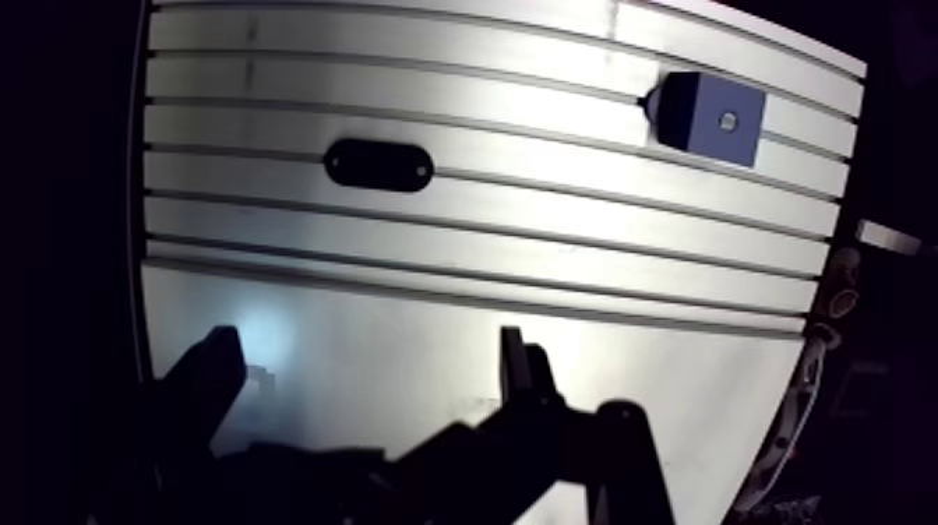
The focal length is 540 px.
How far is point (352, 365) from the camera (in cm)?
56.3
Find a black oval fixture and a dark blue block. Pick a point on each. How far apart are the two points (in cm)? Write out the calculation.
Black oval fixture: pixel (388, 166), depth ≈ 48.7 cm
Dark blue block: pixel (705, 108), depth ≈ 41.9 cm
Gap across the image ≈ 28.6 cm
Depth gap = 48.7 - 41.9 = 6.8 cm
Total distance = √(gap across the image² + depth gap²) = √(28.6² + 6.8²) = 29.4 cm
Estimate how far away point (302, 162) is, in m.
0.501
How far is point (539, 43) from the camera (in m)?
0.466
